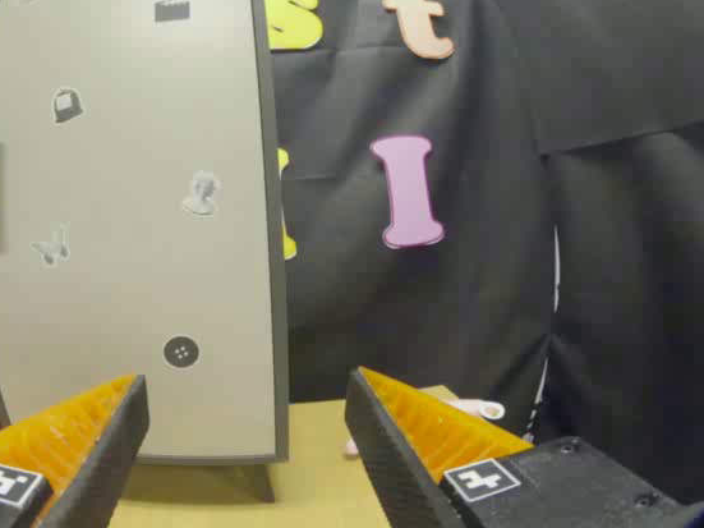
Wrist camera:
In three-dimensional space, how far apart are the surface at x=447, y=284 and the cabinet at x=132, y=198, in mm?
816mm.
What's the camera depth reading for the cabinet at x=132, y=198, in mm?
400mm.
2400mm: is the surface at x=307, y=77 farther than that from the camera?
No.
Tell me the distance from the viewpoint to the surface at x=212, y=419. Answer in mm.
470mm.
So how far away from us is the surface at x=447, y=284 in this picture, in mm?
1040mm.
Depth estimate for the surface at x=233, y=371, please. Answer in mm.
464mm.
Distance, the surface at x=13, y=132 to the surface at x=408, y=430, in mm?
529mm.
